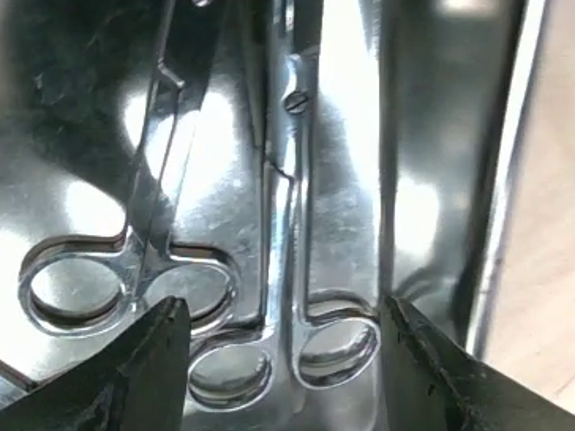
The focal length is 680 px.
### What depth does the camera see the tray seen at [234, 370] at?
189 mm

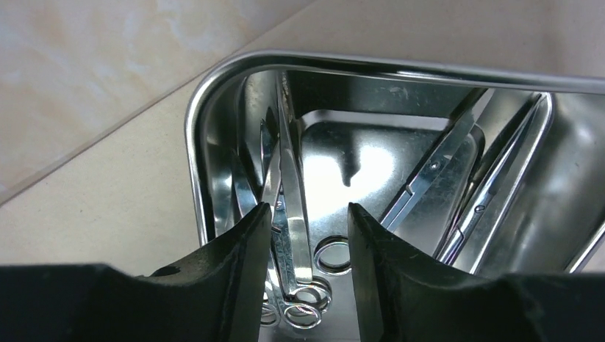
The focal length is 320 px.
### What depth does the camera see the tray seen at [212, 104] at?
108 mm

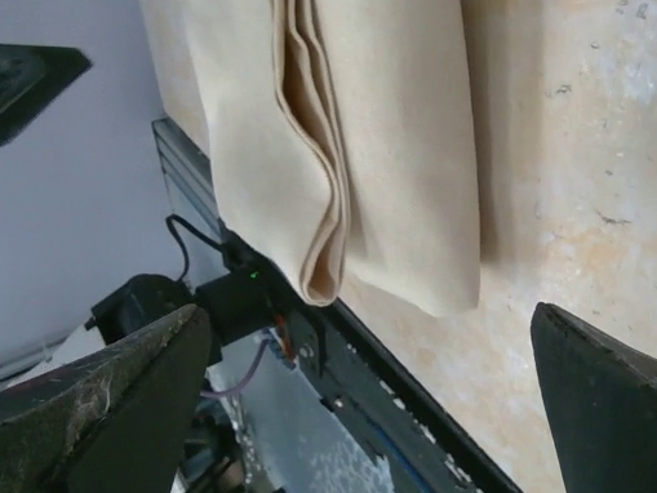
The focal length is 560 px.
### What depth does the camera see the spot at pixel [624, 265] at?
194 mm

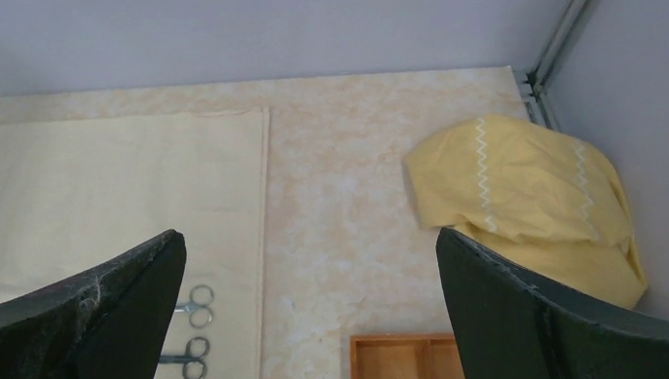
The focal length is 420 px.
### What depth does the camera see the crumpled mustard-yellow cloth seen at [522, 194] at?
540 mm

